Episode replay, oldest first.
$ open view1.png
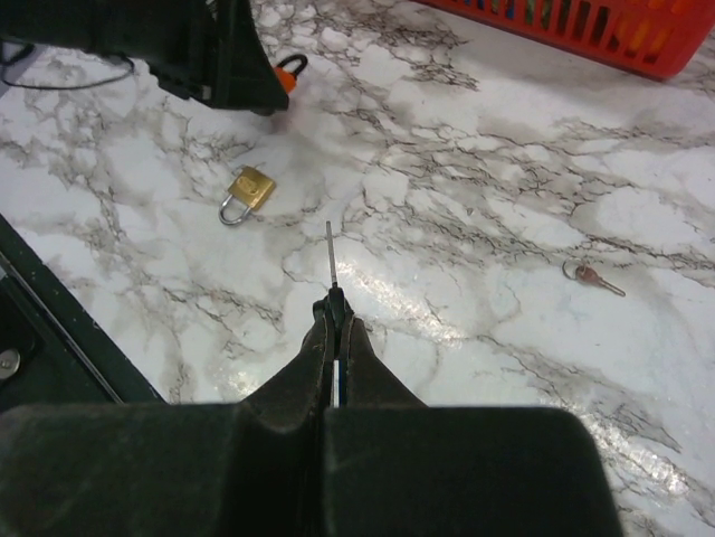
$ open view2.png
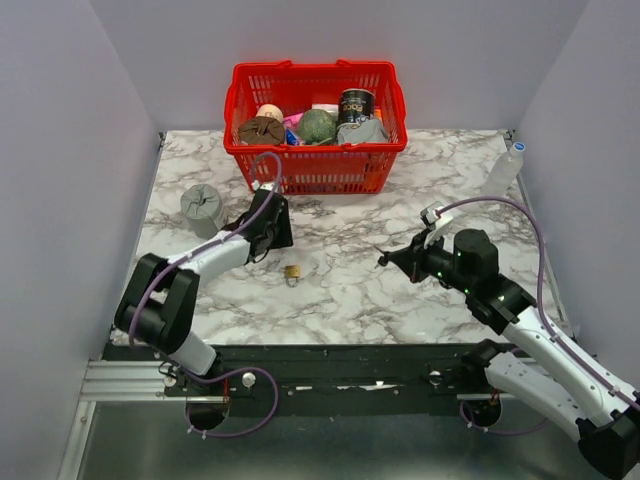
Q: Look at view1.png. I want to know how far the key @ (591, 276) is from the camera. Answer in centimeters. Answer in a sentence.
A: The camera depth at the key @ (591, 276) is 30.9cm.
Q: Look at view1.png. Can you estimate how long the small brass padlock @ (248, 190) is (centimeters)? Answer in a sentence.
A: The estimated length of the small brass padlock @ (248, 190) is 5.8cm.
